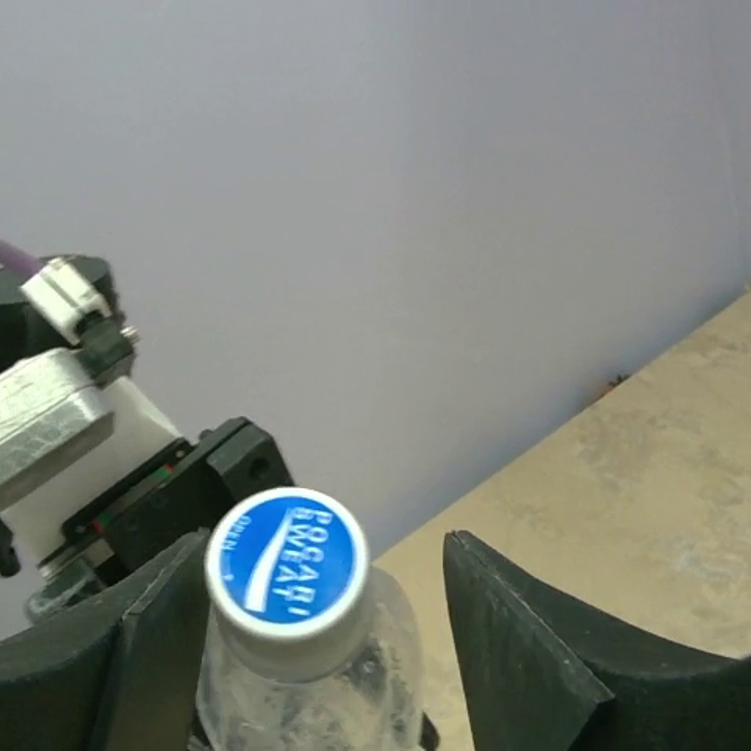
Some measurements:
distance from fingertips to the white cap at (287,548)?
2.0 centimeters.

